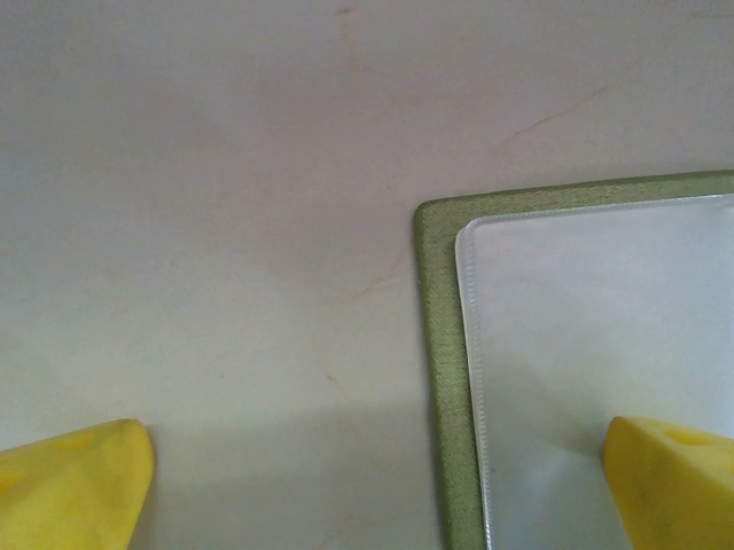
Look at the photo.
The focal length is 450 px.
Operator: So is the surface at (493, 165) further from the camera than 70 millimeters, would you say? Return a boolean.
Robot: true
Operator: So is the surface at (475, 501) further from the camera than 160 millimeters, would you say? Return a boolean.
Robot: false
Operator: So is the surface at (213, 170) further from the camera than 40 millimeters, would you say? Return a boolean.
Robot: true
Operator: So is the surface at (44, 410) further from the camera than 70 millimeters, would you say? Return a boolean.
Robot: true
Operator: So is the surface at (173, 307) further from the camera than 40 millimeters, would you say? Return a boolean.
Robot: true
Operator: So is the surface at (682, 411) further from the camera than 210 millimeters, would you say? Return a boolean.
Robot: false
